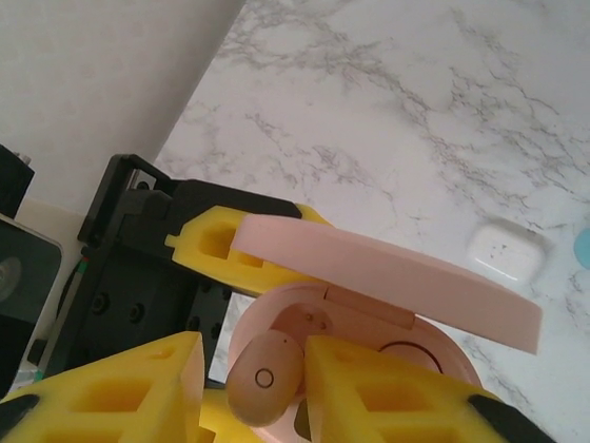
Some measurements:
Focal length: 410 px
After spinning the image a half circle, would the lid at pixel (390, 274) lie right or left of centre?
Answer: left
If the pink earbud at pixel (263, 378) is going to bump into the lid at pixel (390, 274) by moving sideways, it has to move which way in the picture, left or right?
Answer: right
